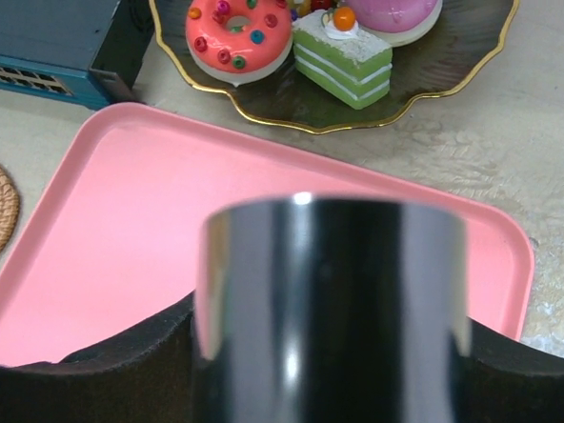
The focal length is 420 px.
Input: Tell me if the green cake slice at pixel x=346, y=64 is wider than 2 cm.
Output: Yes.
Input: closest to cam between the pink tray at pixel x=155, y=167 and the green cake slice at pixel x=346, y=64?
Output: Pretty sure it's the green cake slice.
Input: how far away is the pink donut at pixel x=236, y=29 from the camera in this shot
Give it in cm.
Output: Looks like 25.2 cm.
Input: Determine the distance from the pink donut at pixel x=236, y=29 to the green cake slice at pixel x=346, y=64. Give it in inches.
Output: About 2.8 in, straight-line.
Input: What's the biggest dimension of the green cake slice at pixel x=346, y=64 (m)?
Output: My estimate is 0.068 m.
